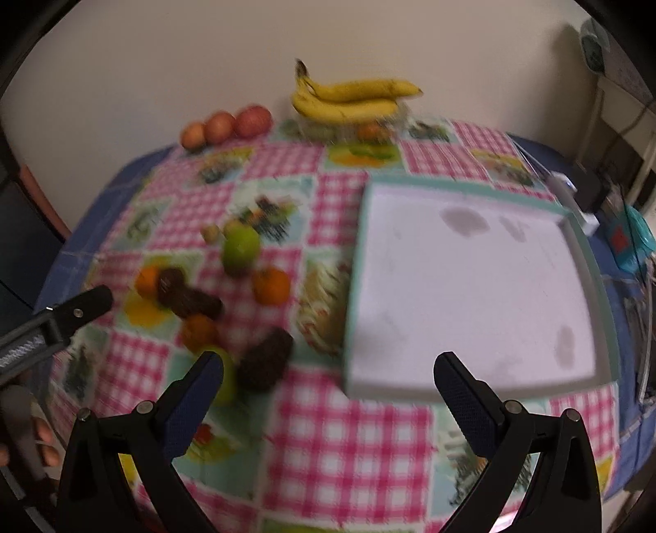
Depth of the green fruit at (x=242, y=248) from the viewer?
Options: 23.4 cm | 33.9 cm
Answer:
23.4 cm
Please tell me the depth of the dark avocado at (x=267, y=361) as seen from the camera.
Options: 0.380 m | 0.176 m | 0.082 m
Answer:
0.176 m
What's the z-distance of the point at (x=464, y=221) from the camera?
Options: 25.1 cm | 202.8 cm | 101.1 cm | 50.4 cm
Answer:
25.1 cm
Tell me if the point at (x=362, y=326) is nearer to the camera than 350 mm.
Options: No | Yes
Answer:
Yes
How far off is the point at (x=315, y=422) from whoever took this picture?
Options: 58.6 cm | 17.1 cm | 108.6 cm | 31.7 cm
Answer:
17.1 cm
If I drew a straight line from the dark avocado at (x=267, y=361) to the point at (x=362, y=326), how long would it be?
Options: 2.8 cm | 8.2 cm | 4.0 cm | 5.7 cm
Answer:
8.2 cm
